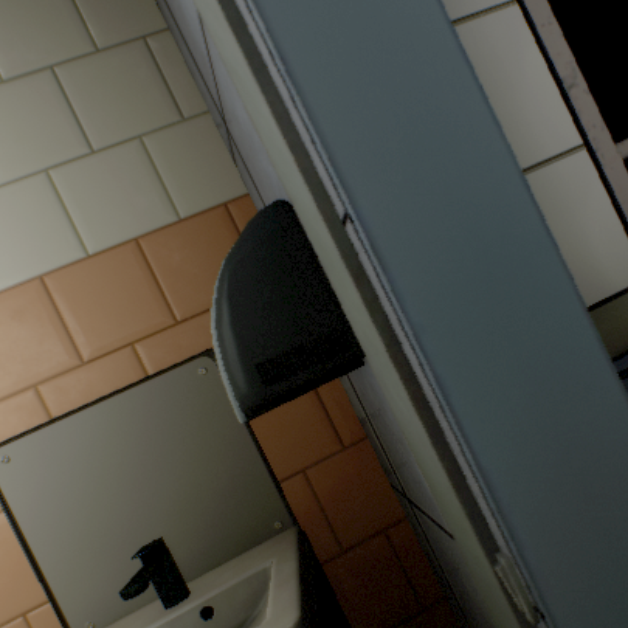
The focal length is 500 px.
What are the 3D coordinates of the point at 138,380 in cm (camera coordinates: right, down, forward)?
(-44, 18, 134)

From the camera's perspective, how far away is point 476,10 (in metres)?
1.59

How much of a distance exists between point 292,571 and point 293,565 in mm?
32

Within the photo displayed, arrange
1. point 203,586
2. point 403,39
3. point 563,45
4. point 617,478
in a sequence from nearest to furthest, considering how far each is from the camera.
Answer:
point 617,478, point 403,39, point 203,586, point 563,45

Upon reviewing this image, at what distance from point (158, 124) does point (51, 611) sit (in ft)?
4.21

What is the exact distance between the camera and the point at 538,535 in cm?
49

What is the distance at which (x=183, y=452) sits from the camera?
131 cm

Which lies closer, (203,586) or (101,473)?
(203,586)

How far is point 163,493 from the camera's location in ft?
4.25

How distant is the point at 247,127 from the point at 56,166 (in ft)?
2.38

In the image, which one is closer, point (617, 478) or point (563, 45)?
point (617, 478)

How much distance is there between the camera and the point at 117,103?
1483 mm

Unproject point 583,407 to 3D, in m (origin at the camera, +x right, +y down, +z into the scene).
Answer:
(0.30, 0.10, 0.52)

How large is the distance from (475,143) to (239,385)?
477 millimetres

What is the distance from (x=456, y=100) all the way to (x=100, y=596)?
135cm

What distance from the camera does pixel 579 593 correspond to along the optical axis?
1.57 feet

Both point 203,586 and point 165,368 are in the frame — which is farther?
point 165,368

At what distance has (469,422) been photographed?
51 cm

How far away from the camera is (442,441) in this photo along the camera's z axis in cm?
55

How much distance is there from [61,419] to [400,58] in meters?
1.18

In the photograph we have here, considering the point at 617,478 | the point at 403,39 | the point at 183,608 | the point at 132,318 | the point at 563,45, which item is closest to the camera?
the point at 617,478

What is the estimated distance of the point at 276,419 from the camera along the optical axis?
1.35m

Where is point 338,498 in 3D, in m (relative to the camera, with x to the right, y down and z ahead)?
(0.07, 0.51, 1.32)
